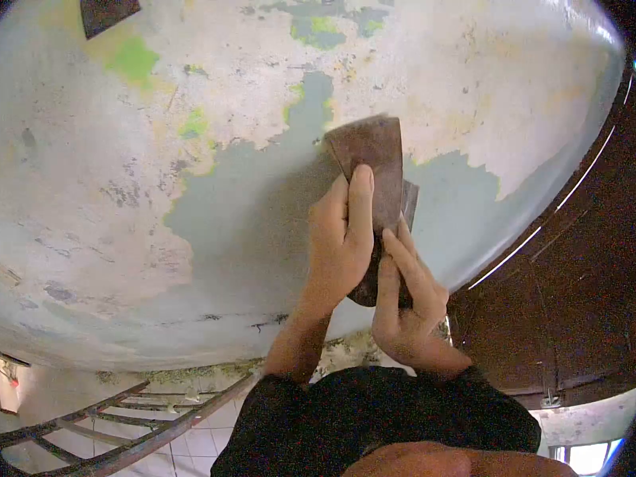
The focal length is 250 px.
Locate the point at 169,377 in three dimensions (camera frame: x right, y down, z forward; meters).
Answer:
(-1.016, 0.970, 1.264)

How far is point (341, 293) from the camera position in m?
0.236

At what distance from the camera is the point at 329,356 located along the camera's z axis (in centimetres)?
136.9

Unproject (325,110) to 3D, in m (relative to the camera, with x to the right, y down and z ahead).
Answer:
(0.007, -0.110, 0.190)

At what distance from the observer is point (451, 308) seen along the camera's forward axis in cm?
149.1

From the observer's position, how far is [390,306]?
8.77 inches

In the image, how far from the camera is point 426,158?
27.6 centimetres

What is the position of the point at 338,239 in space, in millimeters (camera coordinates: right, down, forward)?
(19, 1, 220)

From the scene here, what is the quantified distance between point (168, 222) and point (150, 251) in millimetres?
67

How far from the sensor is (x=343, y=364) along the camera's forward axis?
4.433 feet

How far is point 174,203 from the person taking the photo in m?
0.224

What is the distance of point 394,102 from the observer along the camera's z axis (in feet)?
0.646

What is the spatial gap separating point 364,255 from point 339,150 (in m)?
0.099

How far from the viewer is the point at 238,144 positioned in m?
0.194
